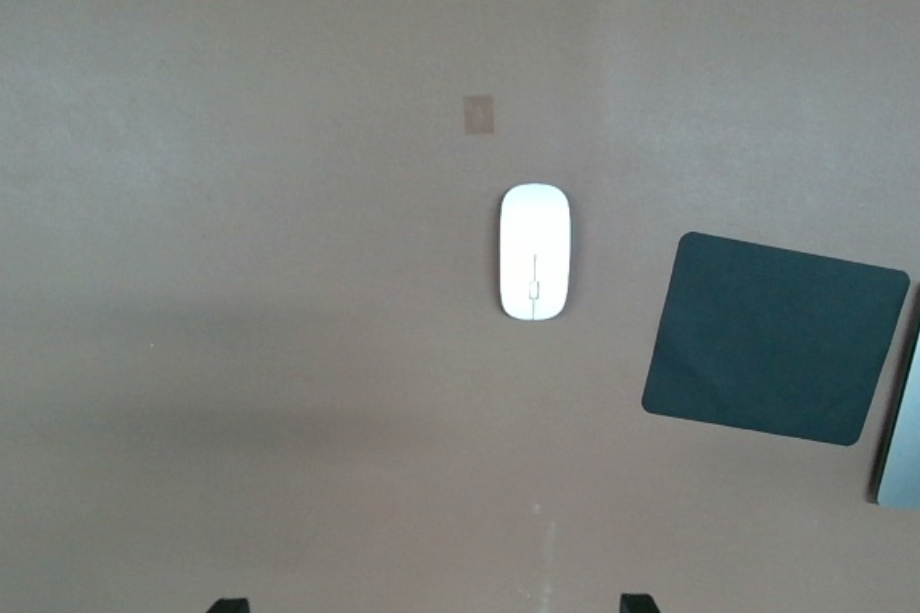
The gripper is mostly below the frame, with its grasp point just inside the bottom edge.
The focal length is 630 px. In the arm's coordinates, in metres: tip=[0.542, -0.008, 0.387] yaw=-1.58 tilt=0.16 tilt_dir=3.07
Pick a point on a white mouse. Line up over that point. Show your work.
White mouse: pixel (534, 208)
Spot straight below the gripper: (469, 334)
Offset right in the image: about 0.056 m
Offset up in the image: about 0.106 m
Image right, in the arm's axes = (cos(yaw), sin(yaw)) = (cos(-1.58), sin(-1.58)) = (-0.009, -1.000)
Image up, in the arm's axes = (-sin(yaw), cos(yaw)) = (1.000, -0.009)
Move = offset right * image right + offset up * image up = 0.056 * (-0.009, -1.000) + 0.106 * (1.000, -0.009) = (0.105, -0.057) m
New position = tip + move = (0.542, -0.008) + (0.105, -0.057) = (0.647, -0.065) m
Length of the move = sqrt(0.105^2 + (-0.057)^2) = 0.119 m
Lined up to begin with (within 0.02 m)? 0.119 >= 0.02, so no
